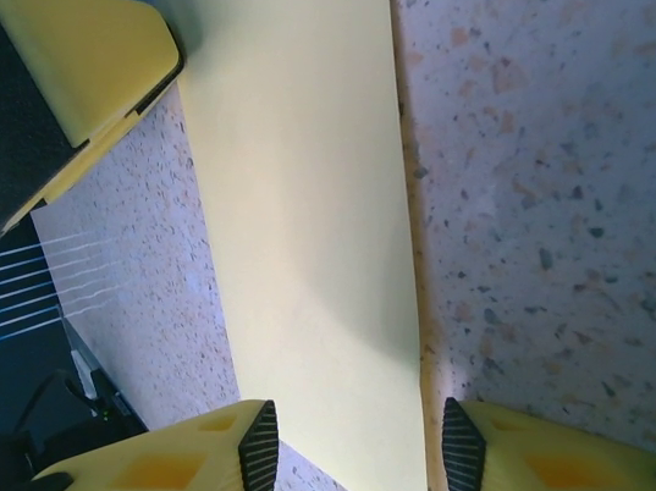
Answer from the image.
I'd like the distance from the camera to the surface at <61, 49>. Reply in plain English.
Its depth is about 101 millimeters.
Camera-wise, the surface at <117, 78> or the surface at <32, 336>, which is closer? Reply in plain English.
It's the surface at <117, 78>.
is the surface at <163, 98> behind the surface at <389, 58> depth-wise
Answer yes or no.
Yes.
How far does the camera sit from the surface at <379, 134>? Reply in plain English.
The camera is 89 millimeters from the surface at <379, 134>.
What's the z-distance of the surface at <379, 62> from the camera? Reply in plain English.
84 millimeters or so.
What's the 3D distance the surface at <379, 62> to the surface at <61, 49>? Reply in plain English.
Roughly 67 millimeters in a straight line.
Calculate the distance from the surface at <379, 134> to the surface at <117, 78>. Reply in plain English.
Roughly 64 millimeters.
